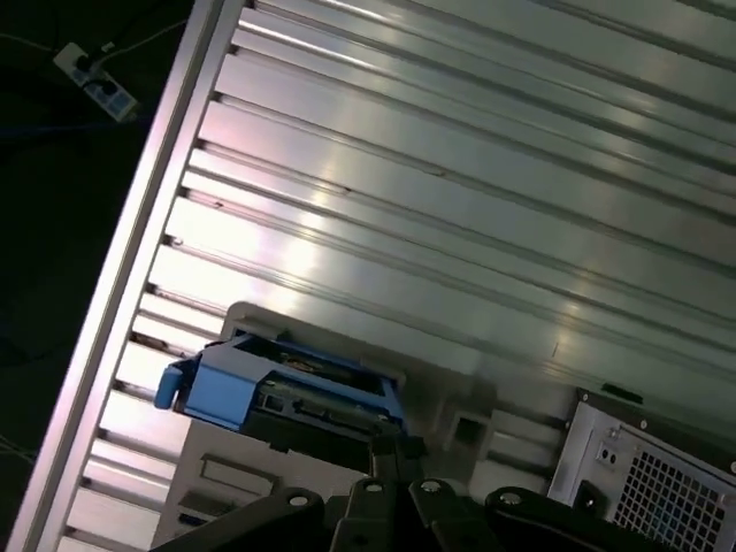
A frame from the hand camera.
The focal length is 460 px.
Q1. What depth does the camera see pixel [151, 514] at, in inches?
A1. 13.9

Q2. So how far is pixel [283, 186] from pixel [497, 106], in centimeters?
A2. 18.3

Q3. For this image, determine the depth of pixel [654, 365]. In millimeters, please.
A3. 362

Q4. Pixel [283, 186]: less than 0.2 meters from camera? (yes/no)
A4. No.

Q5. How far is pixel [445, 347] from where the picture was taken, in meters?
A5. 0.360

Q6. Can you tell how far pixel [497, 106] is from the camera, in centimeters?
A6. 36.4

